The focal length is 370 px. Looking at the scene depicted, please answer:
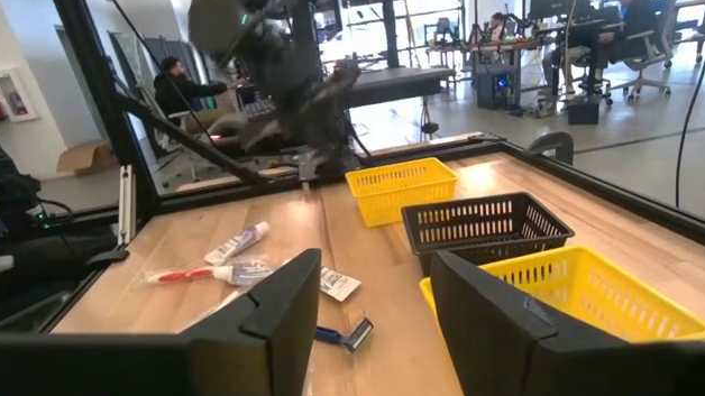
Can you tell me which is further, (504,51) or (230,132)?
(504,51)

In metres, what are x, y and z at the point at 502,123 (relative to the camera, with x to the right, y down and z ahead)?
(1.592, -0.787, 3.885)

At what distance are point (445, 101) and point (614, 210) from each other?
4.721 meters

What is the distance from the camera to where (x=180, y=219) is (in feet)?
2.247

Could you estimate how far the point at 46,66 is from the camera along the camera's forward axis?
11.857ft

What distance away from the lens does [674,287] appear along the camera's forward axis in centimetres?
34.0

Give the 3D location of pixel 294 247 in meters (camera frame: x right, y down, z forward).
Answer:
(-0.082, 0.070, 0.515)

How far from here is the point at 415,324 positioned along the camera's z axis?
34.2 centimetres

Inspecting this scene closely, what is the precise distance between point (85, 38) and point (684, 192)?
113.62 inches

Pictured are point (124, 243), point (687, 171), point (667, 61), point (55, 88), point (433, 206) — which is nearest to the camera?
point (433, 206)

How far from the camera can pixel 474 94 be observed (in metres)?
4.768

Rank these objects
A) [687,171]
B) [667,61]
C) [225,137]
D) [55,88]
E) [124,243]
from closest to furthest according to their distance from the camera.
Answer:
[124,243]
[225,137]
[687,171]
[55,88]
[667,61]

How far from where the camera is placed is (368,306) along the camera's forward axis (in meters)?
0.375

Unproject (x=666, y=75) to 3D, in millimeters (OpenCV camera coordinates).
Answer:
(3684, -1437, 4286)

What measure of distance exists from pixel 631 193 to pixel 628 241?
105mm

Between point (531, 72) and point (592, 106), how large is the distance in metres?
0.953

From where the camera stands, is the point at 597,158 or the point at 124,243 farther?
the point at 597,158

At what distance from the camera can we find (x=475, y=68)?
4.480m

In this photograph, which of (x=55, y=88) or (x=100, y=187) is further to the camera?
(x=55, y=88)

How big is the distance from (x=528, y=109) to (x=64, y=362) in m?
4.840

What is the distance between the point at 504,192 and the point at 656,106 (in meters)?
4.631

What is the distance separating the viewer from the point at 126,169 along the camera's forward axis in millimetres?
668

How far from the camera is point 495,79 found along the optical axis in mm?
4418
